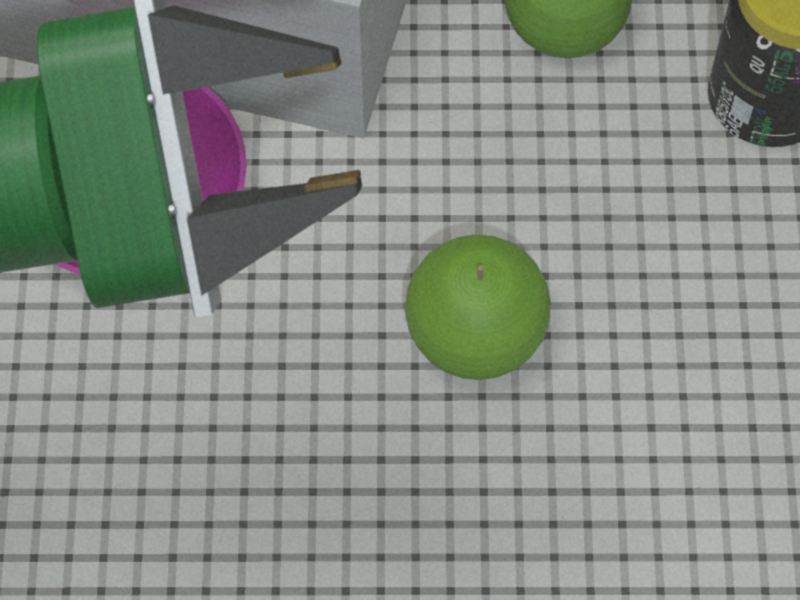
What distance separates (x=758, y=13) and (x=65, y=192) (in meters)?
0.427

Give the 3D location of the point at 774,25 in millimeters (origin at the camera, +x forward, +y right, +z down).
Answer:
(938, 171, -125)

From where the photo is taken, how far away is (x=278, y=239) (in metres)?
0.621

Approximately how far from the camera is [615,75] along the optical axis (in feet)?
3.441

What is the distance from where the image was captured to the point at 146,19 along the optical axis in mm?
617

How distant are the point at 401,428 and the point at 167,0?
229mm

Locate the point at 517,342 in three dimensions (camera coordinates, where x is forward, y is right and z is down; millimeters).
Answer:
(935, 53, 19)

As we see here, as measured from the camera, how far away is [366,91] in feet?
3.296

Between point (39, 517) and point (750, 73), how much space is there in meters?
0.393

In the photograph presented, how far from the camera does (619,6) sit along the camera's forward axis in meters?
1.015

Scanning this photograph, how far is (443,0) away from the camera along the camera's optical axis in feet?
3.505

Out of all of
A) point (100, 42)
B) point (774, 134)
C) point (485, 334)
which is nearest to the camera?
point (100, 42)

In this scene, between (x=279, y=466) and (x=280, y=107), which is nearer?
(x=279, y=466)

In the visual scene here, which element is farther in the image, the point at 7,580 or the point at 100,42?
the point at 7,580

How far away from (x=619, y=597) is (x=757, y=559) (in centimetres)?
6.6

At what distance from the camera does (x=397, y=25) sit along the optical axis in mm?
1056

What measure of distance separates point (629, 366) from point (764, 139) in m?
0.137

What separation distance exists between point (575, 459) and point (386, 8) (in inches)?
9.40

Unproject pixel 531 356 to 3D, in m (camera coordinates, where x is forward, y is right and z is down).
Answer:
(0.953, 0.061, 0.026)

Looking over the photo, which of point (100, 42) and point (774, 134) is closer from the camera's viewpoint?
point (100, 42)

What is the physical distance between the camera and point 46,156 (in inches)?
24.04

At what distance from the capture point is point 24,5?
1.002m

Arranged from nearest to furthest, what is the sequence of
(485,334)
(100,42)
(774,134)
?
(100,42)
(485,334)
(774,134)
